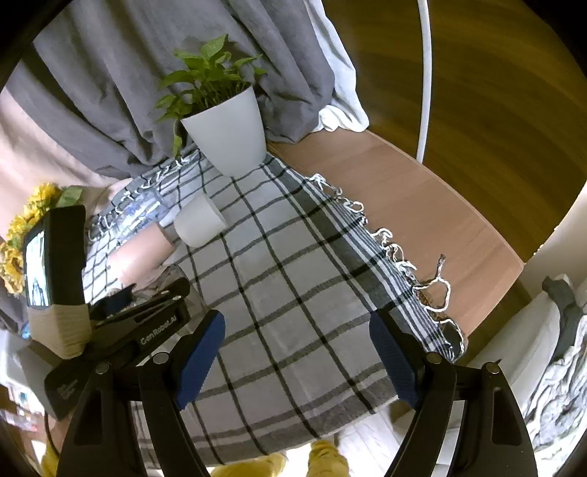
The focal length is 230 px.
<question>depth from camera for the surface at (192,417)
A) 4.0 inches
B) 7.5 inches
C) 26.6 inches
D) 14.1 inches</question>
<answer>B) 7.5 inches</answer>
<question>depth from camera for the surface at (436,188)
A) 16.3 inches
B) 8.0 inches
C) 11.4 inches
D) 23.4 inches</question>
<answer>C) 11.4 inches</answer>
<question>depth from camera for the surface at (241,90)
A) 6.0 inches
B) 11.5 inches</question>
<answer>B) 11.5 inches</answer>
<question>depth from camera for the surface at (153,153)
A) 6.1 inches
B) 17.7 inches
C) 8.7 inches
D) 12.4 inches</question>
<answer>B) 17.7 inches</answer>
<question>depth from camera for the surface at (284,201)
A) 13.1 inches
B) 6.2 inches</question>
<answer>A) 13.1 inches</answer>
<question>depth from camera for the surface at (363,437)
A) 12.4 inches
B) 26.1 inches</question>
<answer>B) 26.1 inches</answer>
